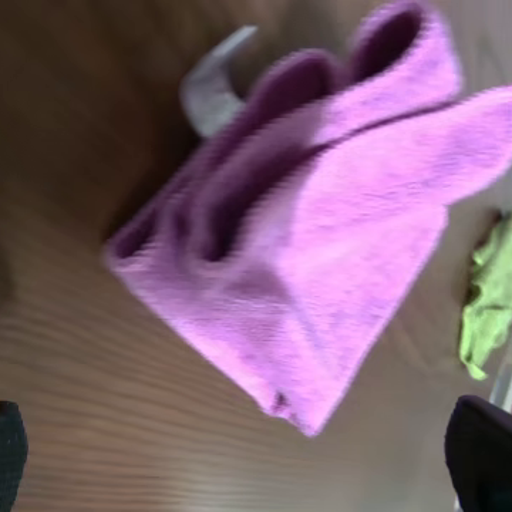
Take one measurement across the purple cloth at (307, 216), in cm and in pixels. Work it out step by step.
True span ~ 12.9 cm
Endpoints: (200, 353), (449, 35)
Span in pixels = sqrt((449 - 200)**2 + (353 - 35)**2) = 404 px
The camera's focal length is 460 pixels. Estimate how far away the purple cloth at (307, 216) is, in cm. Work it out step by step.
Distance = focal length * true span / span in pixels = 460 * 12.9 / 404 = 14.7 cm
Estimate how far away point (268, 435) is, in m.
0.246
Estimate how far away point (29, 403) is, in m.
0.135
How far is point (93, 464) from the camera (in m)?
0.159
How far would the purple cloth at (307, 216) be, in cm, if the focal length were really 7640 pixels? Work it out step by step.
Distance = focal length * true span / span in pixels = 7640 * 12.9 / 404 = 244.0 cm
